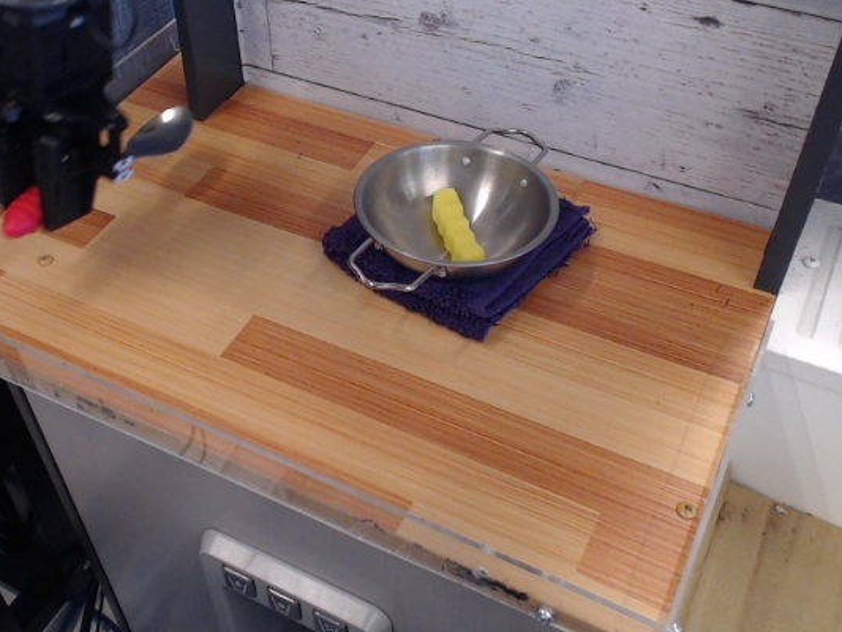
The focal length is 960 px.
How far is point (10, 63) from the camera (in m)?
0.414
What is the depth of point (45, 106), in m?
0.416
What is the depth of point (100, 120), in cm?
40.7
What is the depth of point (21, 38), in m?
0.403
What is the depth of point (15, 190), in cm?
46.2
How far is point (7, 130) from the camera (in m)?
0.442
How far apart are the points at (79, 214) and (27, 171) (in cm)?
3.4
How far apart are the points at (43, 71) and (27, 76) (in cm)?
0.8
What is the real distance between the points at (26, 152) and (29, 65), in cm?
6.1
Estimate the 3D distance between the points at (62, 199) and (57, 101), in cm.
4.5
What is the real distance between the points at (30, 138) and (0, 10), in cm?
6.0
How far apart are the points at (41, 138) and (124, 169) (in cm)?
3.9
